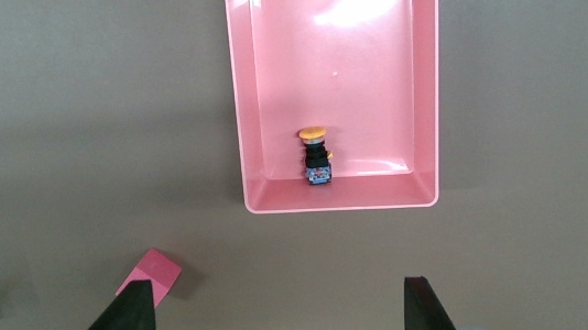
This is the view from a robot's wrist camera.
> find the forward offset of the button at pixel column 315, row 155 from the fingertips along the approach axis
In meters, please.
0.428 metres
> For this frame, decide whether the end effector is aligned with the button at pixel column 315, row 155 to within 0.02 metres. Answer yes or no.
no
